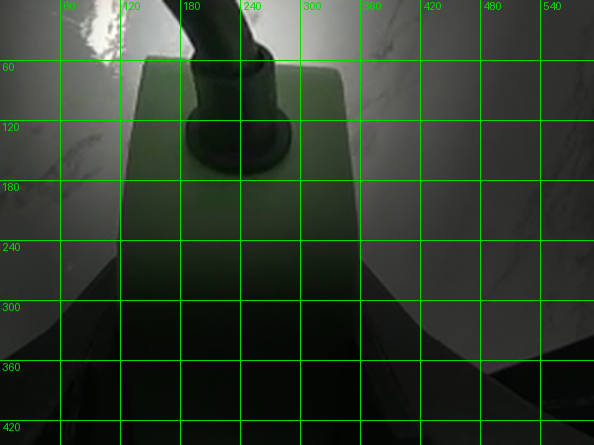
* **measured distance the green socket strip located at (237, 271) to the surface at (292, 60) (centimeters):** 16.3
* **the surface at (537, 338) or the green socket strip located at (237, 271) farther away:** surface at (537, 338)
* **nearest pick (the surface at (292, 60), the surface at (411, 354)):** surface at (411, 354)
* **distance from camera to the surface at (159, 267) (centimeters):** 10.0
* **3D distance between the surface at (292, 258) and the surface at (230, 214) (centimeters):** 0.9
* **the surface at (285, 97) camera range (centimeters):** 11.8
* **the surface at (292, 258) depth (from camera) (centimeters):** 10.2
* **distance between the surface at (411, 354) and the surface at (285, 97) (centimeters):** 3.8
